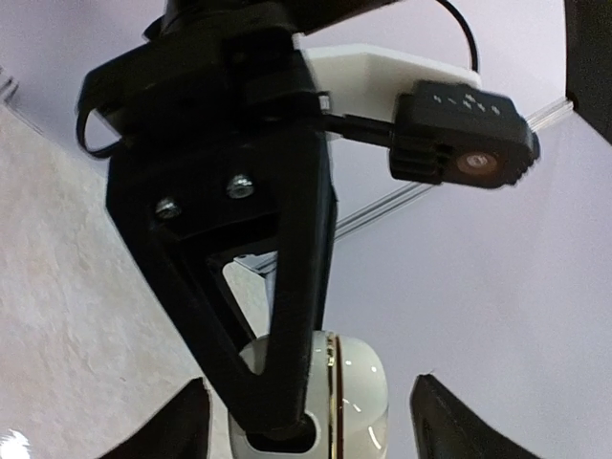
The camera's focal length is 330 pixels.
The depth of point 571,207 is 54 cm.
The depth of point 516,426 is 42 cm.
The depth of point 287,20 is 7 cm.
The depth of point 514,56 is 51 cm.
